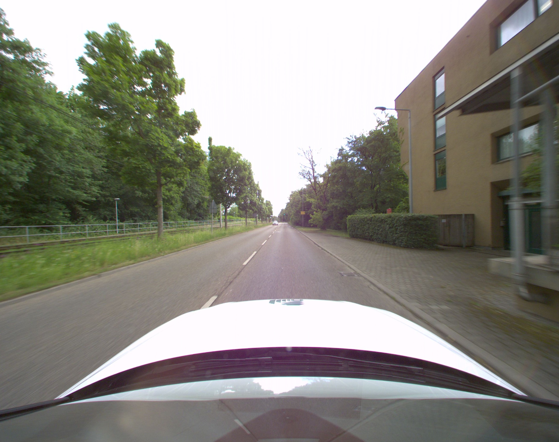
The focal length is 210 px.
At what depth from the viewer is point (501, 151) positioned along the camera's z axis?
35.1 ft

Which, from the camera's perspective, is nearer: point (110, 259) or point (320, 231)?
point (110, 259)

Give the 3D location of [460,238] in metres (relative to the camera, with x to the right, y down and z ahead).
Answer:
(10.03, 1.02, 11.82)

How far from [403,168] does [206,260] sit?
60.8 feet

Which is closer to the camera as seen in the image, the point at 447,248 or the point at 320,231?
the point at 447,248

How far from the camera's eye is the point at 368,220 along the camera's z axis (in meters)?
14.4

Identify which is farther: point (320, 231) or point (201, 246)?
point (320, 231)

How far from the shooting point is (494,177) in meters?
10.7

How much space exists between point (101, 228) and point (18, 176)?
9339 millimetres

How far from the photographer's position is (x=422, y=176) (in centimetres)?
1629

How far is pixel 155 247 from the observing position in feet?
33.0

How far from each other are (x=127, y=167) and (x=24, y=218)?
56.3ft

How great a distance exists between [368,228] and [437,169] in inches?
261

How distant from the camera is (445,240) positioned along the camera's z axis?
11.8 metres

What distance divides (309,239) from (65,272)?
13619 mm

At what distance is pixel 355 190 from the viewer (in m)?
22.5

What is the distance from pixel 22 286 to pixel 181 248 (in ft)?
19.8

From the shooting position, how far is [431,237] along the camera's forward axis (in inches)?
435

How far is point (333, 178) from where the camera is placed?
87.7 feet

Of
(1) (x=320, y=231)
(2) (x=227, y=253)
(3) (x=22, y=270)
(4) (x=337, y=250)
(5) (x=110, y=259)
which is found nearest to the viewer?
(3) (x=22, y=270)

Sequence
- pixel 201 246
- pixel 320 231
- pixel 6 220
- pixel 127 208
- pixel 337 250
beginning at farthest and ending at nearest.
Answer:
pixel 127 208, pixel 320 231, pixel 6 220, pixel 201 246, pixel 337 250

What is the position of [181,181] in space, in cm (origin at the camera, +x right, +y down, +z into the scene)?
(-603, -224, 1233)

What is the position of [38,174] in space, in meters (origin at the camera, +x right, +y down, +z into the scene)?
(-22.17, -4.03, 18.94)
